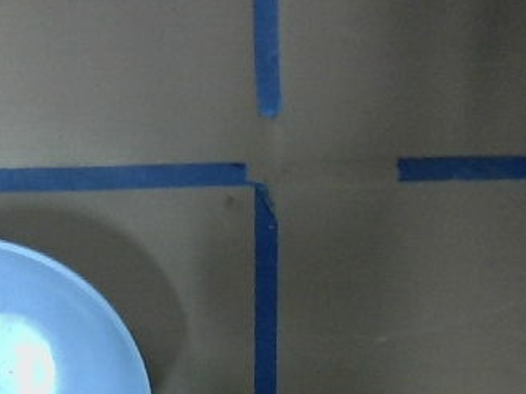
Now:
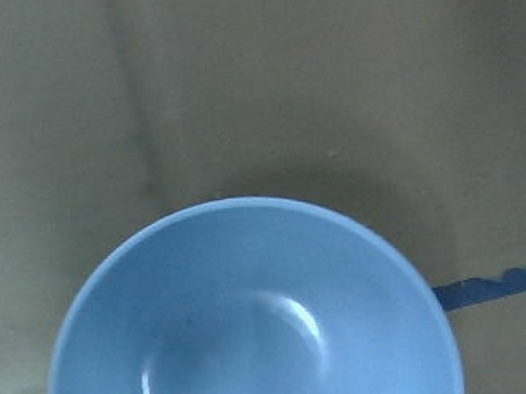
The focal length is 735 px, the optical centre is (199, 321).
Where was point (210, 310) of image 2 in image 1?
out of view
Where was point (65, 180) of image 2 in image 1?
out of view
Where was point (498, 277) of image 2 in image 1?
out of view
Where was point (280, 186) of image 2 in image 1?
out of view
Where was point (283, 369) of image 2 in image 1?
out of view
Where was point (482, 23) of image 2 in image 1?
out of view
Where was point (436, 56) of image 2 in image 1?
out of view
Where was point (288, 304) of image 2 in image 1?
out of view
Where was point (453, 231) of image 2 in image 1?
out of view
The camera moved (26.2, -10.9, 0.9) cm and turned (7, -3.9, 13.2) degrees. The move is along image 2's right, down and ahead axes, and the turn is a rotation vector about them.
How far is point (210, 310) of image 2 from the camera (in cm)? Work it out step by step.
Same point in image 1: out of view, so can't triangulate
Depth ~ 28.1 cm
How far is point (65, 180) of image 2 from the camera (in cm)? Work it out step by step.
Same point in image 1: out of view, so can't triangulate
Depth ~ 28.7 cm
